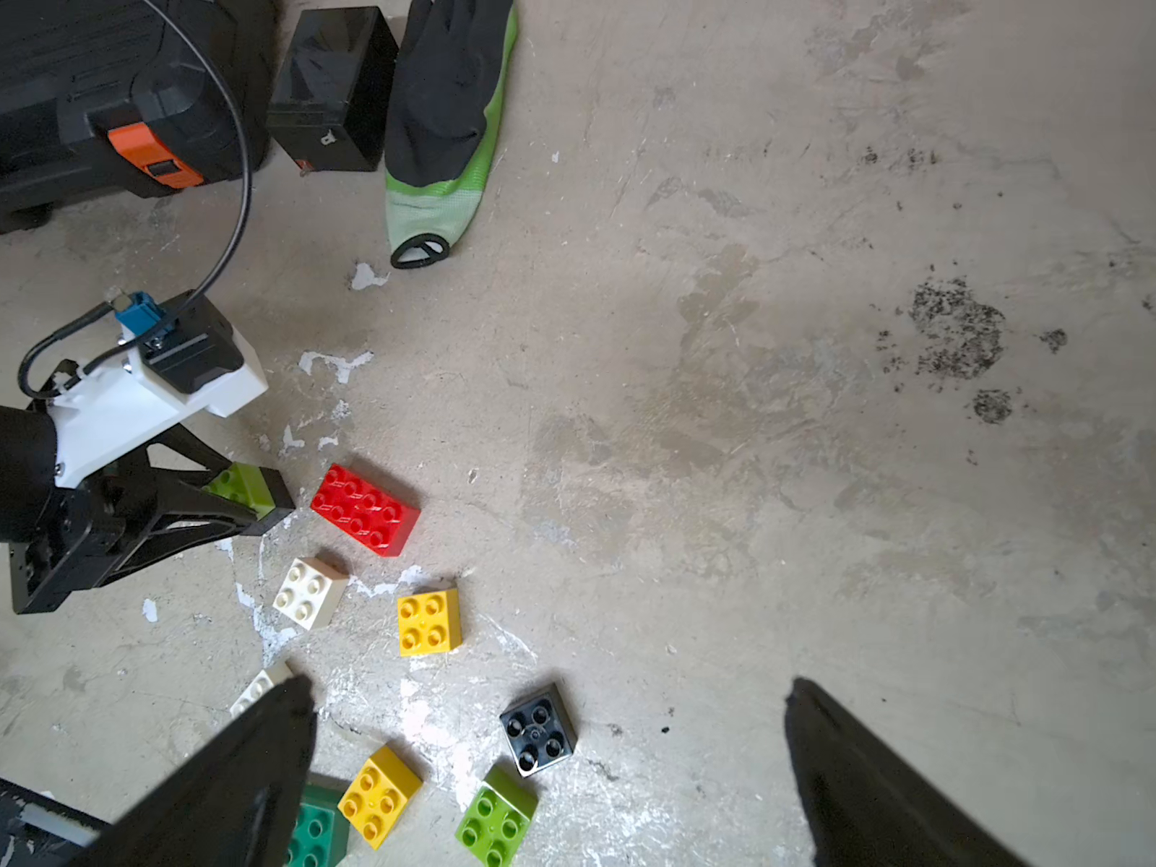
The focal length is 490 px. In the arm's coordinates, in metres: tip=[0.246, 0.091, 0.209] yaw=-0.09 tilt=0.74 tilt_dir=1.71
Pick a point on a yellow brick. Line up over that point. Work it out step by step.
Yellow brick: pixel (386, 784)
Where the gripper would land: (612, 614)
Offset right in the picture ≈ -0.129 m
Offset up in the picture ≈ -0.087 m
Picture right, in the arm's axes = (cos(yaw), sin(yaw)) = (cos(-0.09), sin(-0.09)) = (0.996, -0.090)
Picture up, in the arm's axes = (-sin(yaw), cos(yaw)) = (0.090, 0.996)
Move = offset right * picture right + offset up * picture up = -0.129 * (0.996, -0.090) + (-0.087) * (0.090, 0.996) = (-0.136, -0.075) m
Target = tip + move = (0.246, 0.091) + (-0.136, -0.075) = (0.110, 0.016) m
Distance to move = sqrt((-0.136)^2 + (-0.075)^2) = 0.155 m
Lined up before the move (within 0.02 m)? 0.155 >= 0.02, so no
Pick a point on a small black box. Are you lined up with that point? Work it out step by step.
Small black box: pixel (328, 110)
Where the gripper would land: (612, 614)
Offset right in the picture ≈ -0.186 m
Offset up in the picture ≈ 0.317 m
Picture right, in the arm's axes = (cos(yaw), sin(yaw)) = (cos(-0.09), sin(-0.09)) = (0.996, -0.090)
Picture up, in the arm's axes = (-sin(yaw), cos(yaw)) = (0.090, 0.996)
Move = offset right * picture right + offset up * picture up = -0.186 * (0.996, -0.090) + 0.317 * (0.090, 0.996) = (-0.157, 0.332) m
Target = tip + move = (0.246, 0.091) + (-0.157, 0.332) = (0.089, 0.423) m
Distance to move = sqrt((-0.157)^2 + 0.332^2) = 0.367 m
Lined up (within 0.02 m)? 0.367 >= 0.02, so no
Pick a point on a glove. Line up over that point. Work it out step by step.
Glove: pixel (458, 37)
Where the gripper would land: (612, 614)
Offset right in the picture ≈ -0.102 m
Offset up in the picture ≈ 0.388 m
Picture right, in the arm's axes = (cos(yaw), sin(yaw)) = (cos(-0.09), sin(-0.09)) = (0.996, -0.090)
Picture up, in the arm's axes = (-sin(yaw), cos(yaw)) = (0.090, 0.996)
Move = offset right * picture right + offset up * picture up = -0.102 * (0.996, -0.090) + 0.388 * (0.090, 0.996) = (-0.067, 0.396) m
Target = tip + move = (0.246, 0.091) + (-0.067, 0.396) = (0.179, 0.487) m
Distance to move = sqrt((-0.067)^2 + 0.396^2) = 0.402 m
Lined up before the move (within 0.02 m)? 0.402 >= 0.02, so no
